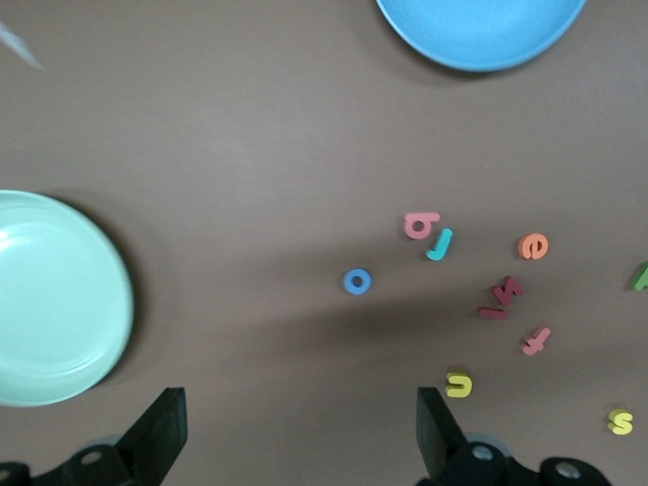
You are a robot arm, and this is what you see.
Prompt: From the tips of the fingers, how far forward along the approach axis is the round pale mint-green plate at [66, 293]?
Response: 20 cm along the approach axis.

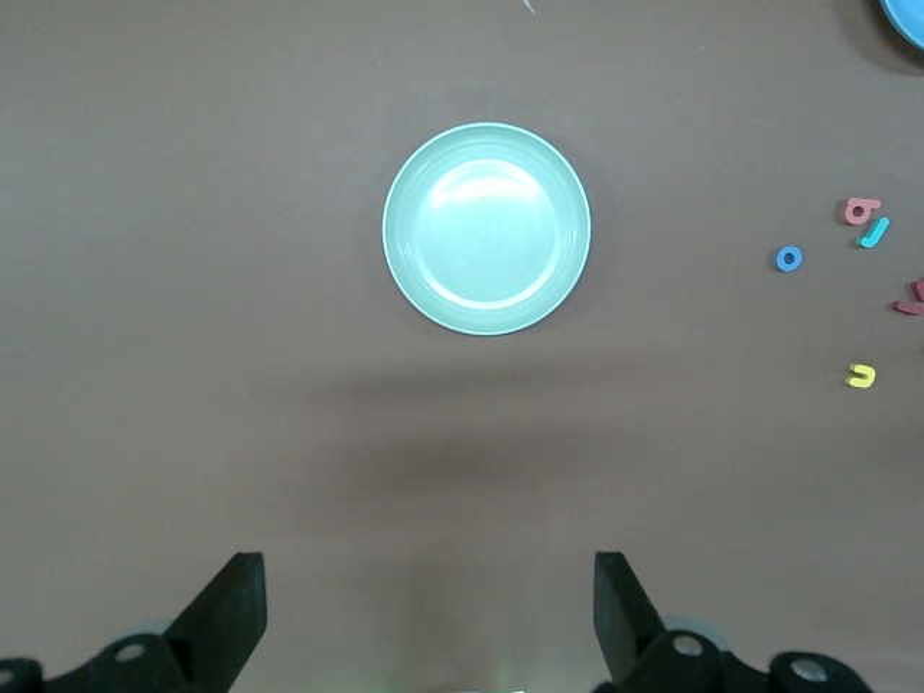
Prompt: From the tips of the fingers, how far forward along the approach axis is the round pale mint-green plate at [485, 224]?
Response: 40 cm along the approach axis.

